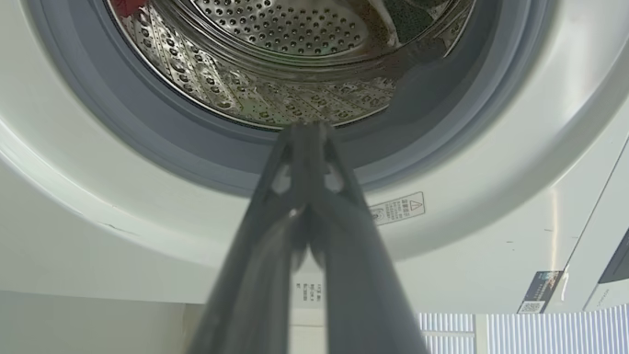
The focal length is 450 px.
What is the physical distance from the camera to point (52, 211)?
395mm

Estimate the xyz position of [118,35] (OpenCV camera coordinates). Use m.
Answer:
(-0.173, -0.123, 0.383)

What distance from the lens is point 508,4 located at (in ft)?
0.902

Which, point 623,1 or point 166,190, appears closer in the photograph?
point 623,1

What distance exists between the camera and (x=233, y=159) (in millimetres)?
392

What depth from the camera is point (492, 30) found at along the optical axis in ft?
0.954

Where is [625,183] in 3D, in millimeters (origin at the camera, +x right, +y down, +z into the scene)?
(239, 5, 348)

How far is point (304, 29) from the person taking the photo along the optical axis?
0.713m

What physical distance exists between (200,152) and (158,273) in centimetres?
13.7

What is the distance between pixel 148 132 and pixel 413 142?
210mm

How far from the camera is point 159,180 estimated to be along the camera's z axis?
395 millimetres

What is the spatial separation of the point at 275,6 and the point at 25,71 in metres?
0.434

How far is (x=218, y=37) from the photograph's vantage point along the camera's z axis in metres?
0.712

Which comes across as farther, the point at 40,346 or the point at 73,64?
the point at 40,346

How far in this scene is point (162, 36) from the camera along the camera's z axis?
63.5 cm

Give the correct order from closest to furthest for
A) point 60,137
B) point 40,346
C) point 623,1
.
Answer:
point 623,1 < point 60,137 < point 40,346

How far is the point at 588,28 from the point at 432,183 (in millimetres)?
163

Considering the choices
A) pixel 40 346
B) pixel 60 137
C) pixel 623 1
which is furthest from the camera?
pixel 40 346

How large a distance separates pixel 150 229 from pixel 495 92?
1.033 feet

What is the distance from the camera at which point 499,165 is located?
0.360 m

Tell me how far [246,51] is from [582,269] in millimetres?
555

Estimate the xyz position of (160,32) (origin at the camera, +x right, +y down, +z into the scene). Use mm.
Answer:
(-224, -208, 632)

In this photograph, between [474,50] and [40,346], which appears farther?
[40,346]
